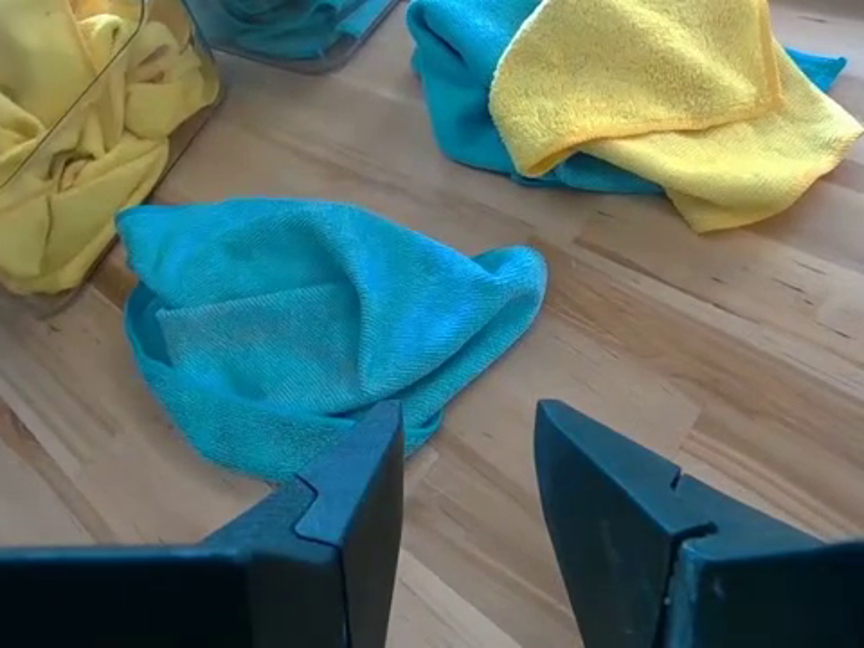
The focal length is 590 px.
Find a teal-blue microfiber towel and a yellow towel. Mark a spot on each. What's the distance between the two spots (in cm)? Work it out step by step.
Teal-blue microfiber towel: pixel (308, 314), depth ≈ 31.1 cm
Yellow towel: pixel (656, 83), depth ≈ 29.2 cm
Offset in the image plane ≈ 21.3 cm
Depth offset = 31.1 − 29.2 = 1.9 cm
Distance = √(offset in the image plane² + depth offset²) = √(21.3² + 1.9²) = 21.4 cm
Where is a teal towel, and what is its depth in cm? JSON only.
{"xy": [465, 29], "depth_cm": 33.0}
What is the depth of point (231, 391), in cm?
31.0
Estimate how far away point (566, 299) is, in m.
0.30
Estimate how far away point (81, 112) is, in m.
0.36
